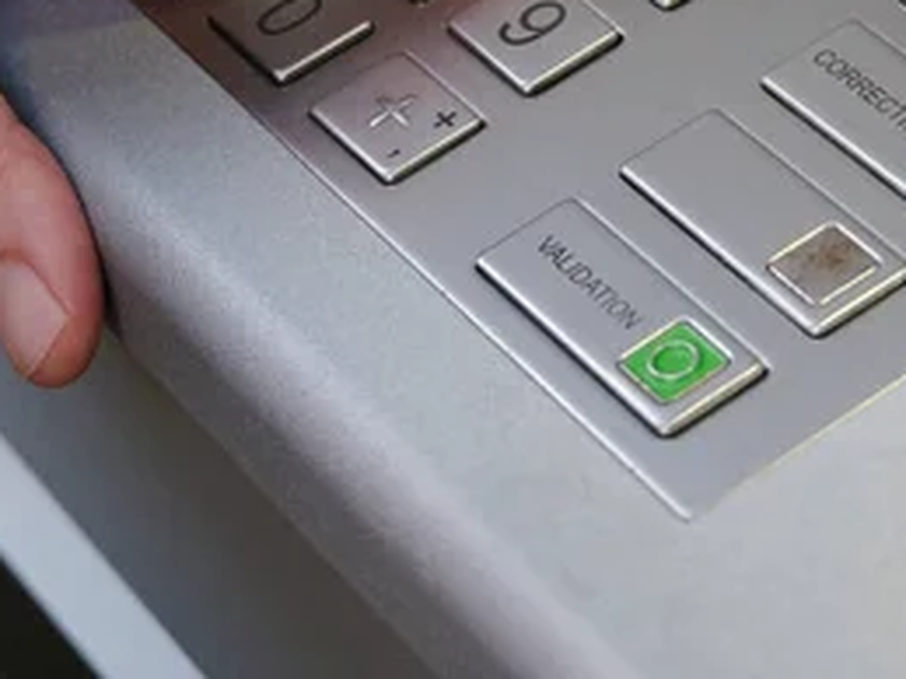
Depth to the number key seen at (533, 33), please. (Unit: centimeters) 45.0
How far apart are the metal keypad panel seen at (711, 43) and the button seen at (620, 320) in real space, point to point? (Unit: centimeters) 4.0
